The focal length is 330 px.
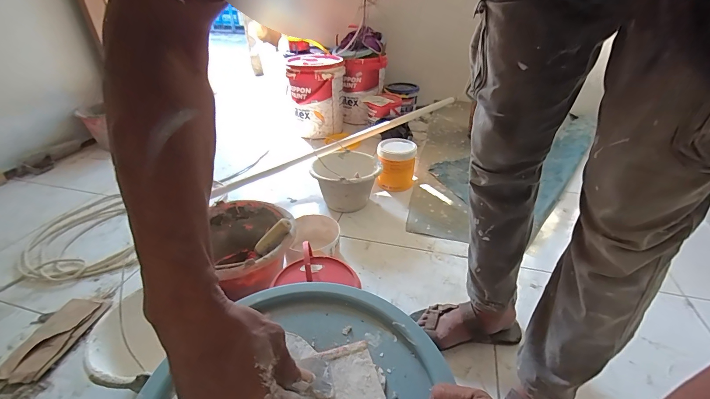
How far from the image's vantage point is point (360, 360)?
0.346 meters

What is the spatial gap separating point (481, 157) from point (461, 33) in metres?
1.727

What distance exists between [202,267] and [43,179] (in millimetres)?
1813

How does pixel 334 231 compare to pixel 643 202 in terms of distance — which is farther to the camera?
pixel 334 231

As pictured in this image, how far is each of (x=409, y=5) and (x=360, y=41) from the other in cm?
38.9

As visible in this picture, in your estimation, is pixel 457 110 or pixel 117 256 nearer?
pixel 117 256

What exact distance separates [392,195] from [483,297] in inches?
27.03

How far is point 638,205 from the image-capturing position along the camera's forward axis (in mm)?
379

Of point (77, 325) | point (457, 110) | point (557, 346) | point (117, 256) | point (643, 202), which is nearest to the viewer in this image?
point (643, 202)

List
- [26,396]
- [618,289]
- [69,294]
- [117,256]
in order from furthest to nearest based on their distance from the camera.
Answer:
[117,256], [69,294], [26,396], [618,289]

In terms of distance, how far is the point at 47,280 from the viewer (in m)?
0.972

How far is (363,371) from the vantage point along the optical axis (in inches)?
13.23

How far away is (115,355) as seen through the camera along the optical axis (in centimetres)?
61.6

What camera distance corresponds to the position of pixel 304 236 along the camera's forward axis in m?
1.040

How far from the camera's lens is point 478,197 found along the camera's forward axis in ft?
2.048

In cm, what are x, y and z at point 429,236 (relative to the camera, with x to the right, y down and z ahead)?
(25.2, 12.3, 110.5)

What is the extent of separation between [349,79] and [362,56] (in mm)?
144

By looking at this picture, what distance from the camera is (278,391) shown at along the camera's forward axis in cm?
25.5

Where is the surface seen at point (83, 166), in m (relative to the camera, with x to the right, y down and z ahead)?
(-1.308, -0.159, 1.579)

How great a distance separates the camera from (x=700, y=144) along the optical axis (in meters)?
0.342

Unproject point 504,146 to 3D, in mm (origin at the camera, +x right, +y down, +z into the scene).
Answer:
(237, -85, 521)

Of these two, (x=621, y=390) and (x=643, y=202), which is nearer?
(x=643, y=202)

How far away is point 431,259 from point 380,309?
65.1 centimetres
